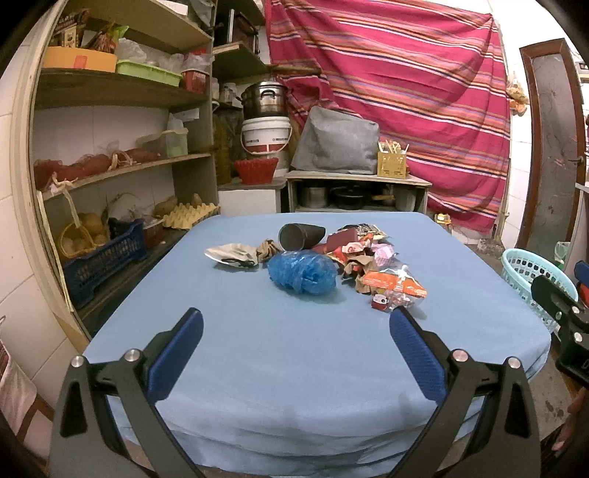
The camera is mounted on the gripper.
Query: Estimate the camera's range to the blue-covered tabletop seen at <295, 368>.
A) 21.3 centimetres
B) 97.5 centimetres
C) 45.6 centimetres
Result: A)
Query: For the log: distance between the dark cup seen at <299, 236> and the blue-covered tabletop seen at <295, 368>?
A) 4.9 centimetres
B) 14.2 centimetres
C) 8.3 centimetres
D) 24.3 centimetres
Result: D)
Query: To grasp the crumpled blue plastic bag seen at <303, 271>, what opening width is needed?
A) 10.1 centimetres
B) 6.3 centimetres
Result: B)
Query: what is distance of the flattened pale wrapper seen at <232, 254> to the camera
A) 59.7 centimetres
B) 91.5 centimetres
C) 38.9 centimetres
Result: C)
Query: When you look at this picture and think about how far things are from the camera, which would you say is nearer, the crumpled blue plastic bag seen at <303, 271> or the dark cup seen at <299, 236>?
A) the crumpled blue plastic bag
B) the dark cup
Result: A)
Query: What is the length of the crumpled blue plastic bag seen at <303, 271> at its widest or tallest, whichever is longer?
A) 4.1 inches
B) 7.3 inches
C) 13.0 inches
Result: A)
